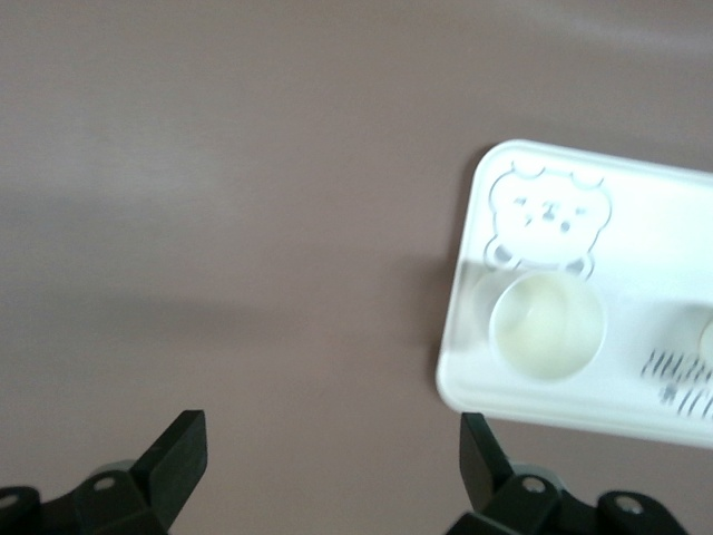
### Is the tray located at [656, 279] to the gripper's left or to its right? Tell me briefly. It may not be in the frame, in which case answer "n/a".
Hmm, right.

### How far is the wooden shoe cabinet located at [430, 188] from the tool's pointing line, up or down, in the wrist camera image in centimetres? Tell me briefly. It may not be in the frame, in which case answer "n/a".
n/a

